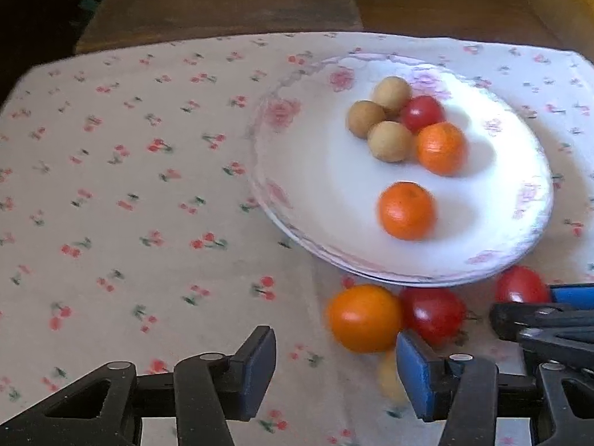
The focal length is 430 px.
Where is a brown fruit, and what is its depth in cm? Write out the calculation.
Location: (363, 115)
Opposite edges: (350, 130), (377, 104)
Span in pixels = √((377 - 350)² + (130 - 104)²) = 37 px
True span ≈ 2.4 cm
Depth = focal length · true span / span in pixels = 430 · 2.4 / 37 = 27.9 cm
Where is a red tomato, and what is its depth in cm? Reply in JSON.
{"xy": [436, 313], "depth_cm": 19.5}
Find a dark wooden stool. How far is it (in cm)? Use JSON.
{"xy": [198, 4], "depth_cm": 36.3}
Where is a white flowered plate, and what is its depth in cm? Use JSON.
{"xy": [319, 184], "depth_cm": 25.0}
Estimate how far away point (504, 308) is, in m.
0.188
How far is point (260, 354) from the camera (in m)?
0.120
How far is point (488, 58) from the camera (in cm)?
35.5
